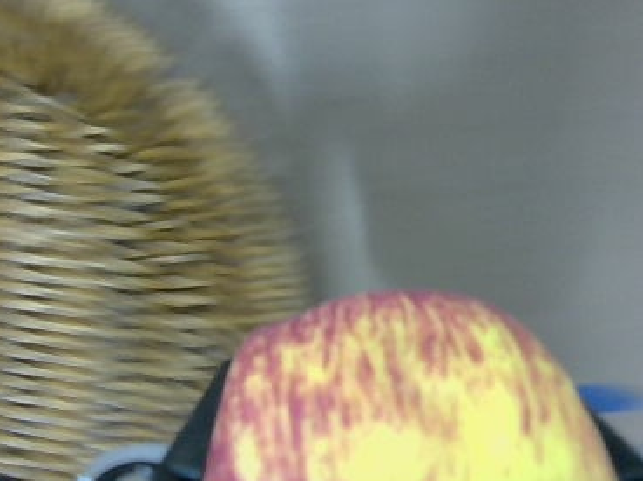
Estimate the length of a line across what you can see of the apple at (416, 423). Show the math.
Actual size: about 5.5 cm
Edges: (215, 423), (593, 423)
Size in pixels = 593 - 215 = 378 px
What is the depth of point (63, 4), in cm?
22.2
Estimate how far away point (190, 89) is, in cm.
24.6
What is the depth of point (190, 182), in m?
0.23
